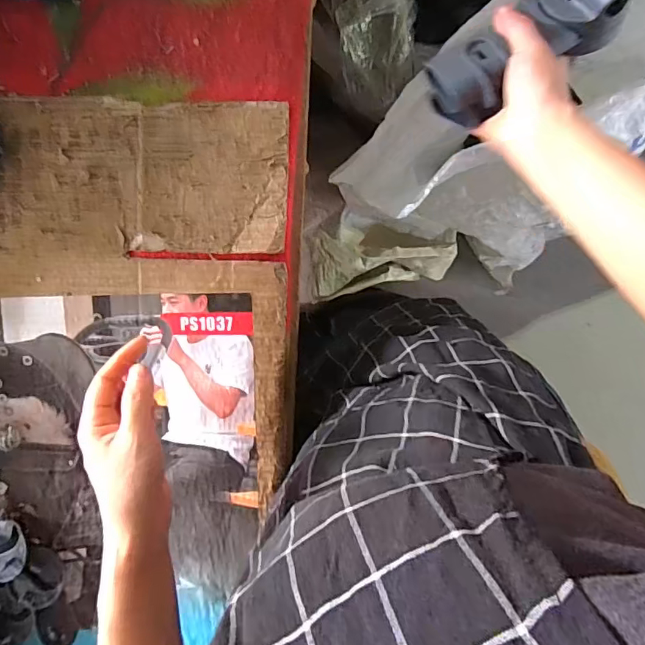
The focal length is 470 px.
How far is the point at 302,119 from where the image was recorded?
0.433 metres

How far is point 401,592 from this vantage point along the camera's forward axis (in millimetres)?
205

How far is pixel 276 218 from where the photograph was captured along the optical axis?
0.425m

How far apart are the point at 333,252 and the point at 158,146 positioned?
1.407ft

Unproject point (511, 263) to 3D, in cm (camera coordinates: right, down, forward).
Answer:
(43.8, -16.2, 120.2)

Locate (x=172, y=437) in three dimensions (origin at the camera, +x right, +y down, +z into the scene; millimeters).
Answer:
(-156, 109, 481)

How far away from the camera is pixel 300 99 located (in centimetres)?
42.2

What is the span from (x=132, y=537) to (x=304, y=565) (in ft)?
0.480

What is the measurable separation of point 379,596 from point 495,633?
0.147ft

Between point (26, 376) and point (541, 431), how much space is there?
18.05 inches

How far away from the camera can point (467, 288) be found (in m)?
1.246

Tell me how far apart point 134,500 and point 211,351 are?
164mm

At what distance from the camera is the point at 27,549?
0.481 m

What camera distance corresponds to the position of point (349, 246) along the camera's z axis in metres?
0.823

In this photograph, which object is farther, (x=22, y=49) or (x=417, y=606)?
(x=22, y=49)

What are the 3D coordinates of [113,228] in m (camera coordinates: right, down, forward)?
(-0.205, -0.094, 0.423)

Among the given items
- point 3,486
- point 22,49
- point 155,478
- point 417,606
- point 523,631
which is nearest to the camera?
point 523,631

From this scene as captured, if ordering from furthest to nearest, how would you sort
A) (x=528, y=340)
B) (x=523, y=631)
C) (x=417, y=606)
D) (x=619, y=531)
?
(x=528, y=340) > (x=619, y=531) > (x=417, y=606) > (x=523, y=631)

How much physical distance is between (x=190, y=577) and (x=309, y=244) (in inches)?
20.06

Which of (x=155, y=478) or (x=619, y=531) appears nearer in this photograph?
(x=619, y=531)

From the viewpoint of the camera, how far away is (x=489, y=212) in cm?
76.0

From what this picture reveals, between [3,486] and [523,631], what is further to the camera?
[3,486]

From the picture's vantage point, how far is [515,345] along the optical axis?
1.255 meters
